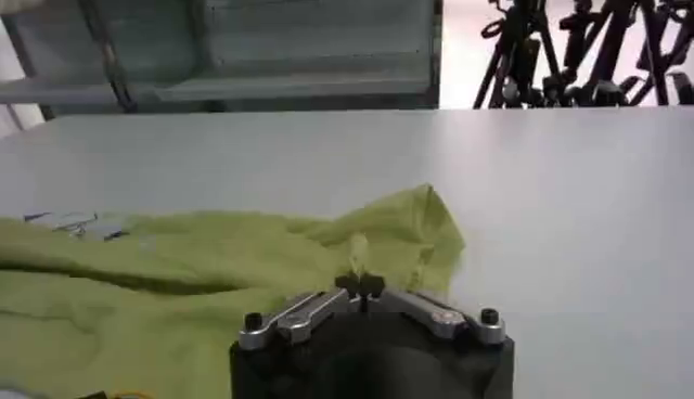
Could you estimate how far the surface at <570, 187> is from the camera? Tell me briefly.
The surface at <570, 187> has a depth from the camera of 34.5 centimeters.
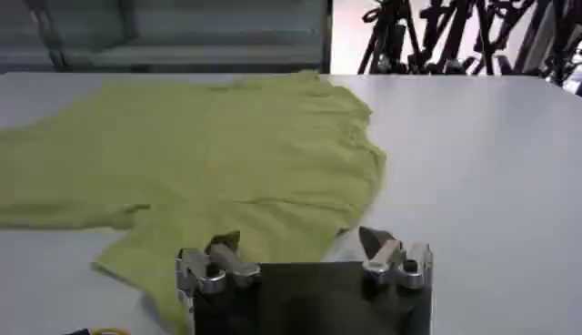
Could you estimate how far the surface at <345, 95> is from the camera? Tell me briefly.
The surface at <345, 95> has a depth from the camera of 47.6 centimeters.
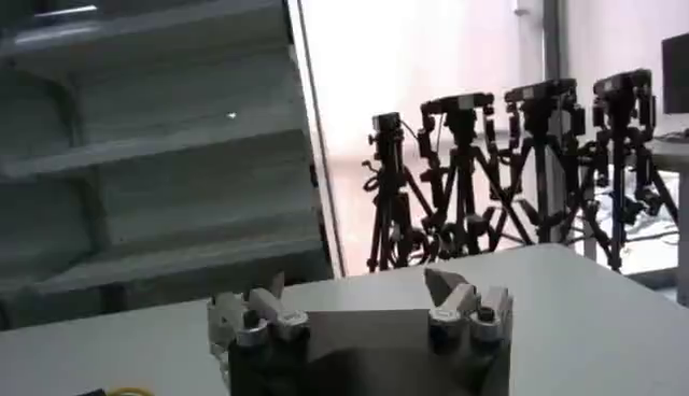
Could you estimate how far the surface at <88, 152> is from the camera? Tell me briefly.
The surface at <88, 152> has a depth from the camera of 100.1 centimeters.
